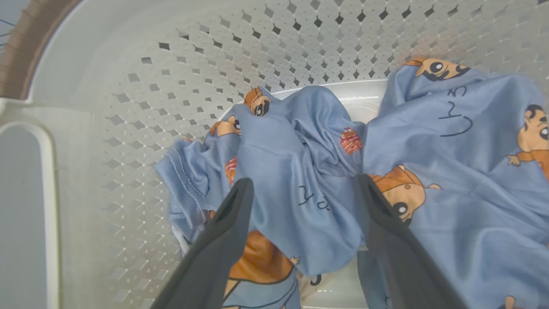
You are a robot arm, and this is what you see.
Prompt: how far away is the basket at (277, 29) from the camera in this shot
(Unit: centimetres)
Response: around 14.3 centimeters

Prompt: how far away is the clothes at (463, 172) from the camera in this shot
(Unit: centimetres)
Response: around 13.1 centimeters

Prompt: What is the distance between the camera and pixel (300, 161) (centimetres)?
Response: around 13.6 centimeters

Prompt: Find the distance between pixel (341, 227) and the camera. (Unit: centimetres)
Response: around 14.6 centimeters

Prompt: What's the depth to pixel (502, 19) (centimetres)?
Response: around 12.1 centimeters

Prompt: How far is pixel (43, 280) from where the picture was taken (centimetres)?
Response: around 11.7 centimeters

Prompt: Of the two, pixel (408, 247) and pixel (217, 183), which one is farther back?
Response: pixel (217, 183)

